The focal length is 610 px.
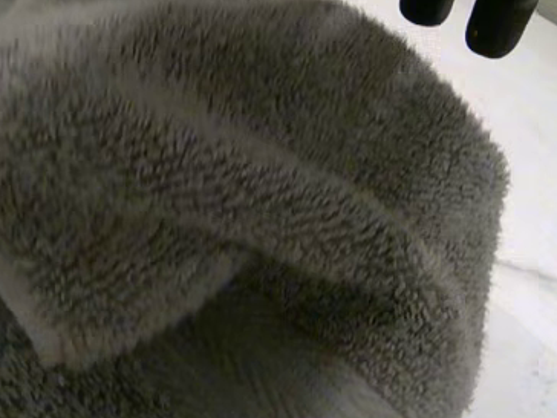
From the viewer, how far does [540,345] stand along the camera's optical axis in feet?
0.81

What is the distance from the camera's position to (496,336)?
0.792 ft

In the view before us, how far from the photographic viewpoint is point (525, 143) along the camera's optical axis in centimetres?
38.9

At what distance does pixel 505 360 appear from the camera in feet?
0.77

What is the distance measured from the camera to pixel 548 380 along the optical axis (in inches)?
9.23

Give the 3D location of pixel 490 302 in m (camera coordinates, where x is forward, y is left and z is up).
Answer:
(0.256, -0.087, -0.038)

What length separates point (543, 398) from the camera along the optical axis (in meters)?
0.23

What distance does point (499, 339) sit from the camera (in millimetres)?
241

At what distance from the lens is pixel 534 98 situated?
0.46m

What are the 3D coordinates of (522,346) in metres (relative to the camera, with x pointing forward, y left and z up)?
(0.243, -0.095, -0.054)

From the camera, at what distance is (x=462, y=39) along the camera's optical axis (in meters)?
0.50
